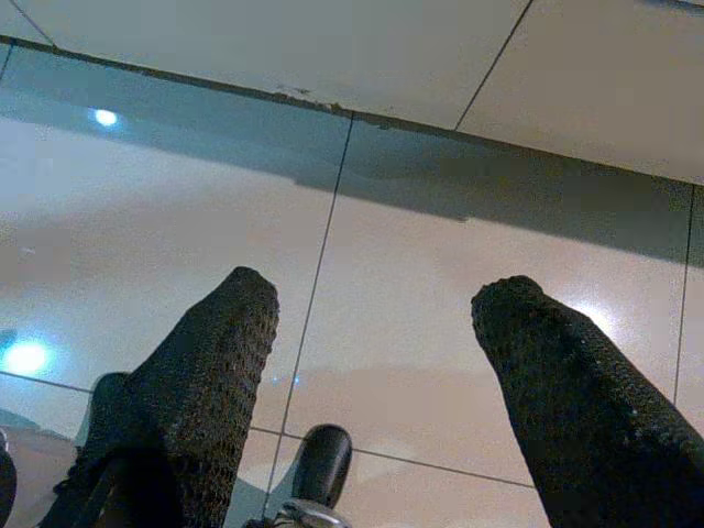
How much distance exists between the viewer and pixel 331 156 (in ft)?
2.331

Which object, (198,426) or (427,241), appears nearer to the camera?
(198,426)

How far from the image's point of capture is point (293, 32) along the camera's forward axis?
50.4 centimetres

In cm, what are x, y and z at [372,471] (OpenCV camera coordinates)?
(3.1, 30.9, 64.1)

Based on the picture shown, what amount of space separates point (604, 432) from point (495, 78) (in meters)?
0.518

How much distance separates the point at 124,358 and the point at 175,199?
0.817 feet

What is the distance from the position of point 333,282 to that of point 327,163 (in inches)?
7.50

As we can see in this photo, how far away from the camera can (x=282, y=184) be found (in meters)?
0.702

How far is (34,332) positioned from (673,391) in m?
0.969

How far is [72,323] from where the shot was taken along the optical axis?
0.656 meters

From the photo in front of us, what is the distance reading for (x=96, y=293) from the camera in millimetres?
665

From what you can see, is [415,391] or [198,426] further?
[415,391]

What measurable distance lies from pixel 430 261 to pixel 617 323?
0.309m

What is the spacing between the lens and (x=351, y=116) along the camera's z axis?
0.724 metres

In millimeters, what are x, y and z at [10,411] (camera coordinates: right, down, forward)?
(-489, 221, 636)

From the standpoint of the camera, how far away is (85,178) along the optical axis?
0.696 meters

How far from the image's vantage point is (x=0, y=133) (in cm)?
70.4

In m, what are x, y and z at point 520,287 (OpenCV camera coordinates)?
(0.036, 0.006, 0.093)

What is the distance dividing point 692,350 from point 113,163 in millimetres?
952

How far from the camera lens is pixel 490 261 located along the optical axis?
693mm

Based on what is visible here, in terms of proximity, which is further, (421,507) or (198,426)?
(421,507)
